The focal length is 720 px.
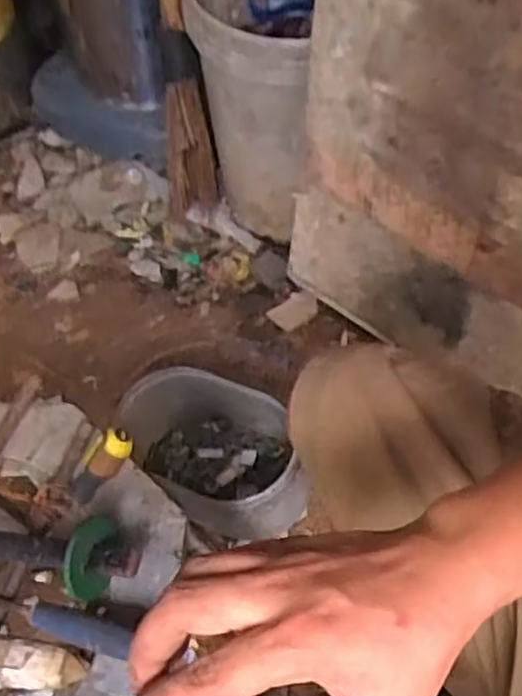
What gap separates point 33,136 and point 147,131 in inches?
12.54

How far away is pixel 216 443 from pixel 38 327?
432mm

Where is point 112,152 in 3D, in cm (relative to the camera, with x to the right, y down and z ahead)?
(-26.8, -33.5, 148.1)

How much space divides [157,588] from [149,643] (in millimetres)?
286

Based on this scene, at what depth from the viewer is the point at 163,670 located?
264 mm

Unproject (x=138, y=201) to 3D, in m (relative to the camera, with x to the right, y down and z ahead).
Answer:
(-0.223, -0.250, 1.470)

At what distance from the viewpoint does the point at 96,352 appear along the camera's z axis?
1.16 metres

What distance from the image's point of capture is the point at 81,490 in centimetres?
59.3

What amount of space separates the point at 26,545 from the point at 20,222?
3.288ft

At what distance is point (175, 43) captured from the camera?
1.26 metres

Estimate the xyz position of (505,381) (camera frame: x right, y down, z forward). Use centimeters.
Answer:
(31.7, 4.8, 92.8)

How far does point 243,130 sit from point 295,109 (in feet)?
0.38

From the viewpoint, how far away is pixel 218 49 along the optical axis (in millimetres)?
1174

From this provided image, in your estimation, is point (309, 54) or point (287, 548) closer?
point (287, 548)

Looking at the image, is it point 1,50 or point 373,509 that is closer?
point 373,509

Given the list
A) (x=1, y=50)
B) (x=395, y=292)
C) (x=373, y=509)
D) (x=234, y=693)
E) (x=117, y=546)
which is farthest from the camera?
(x=1, y=50)

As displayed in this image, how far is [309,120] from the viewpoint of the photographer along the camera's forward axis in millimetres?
1084

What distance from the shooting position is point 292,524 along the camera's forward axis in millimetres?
911

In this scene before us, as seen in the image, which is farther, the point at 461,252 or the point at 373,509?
the point at 461,252

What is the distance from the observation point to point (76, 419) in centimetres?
66.1

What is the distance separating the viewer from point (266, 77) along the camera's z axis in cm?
116.2

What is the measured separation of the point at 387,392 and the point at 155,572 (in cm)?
23.1

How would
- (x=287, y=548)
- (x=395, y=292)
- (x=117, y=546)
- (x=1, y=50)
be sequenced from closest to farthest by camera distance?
(x=287, y=548) < (x=117, y=546) < (x=395, y=292) < (x=1, y=50)
